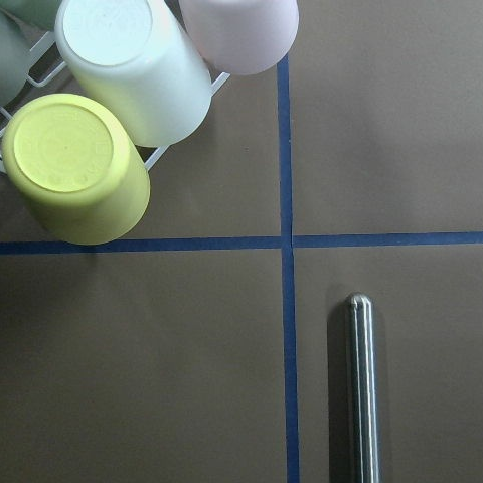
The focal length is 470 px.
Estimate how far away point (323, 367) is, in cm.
37.8
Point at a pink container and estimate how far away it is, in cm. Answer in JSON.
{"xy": [243, 37], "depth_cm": 27.4}
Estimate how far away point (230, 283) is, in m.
0.378
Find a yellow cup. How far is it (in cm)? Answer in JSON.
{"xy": [72, 161], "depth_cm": 22.4}
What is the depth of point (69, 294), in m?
0.371
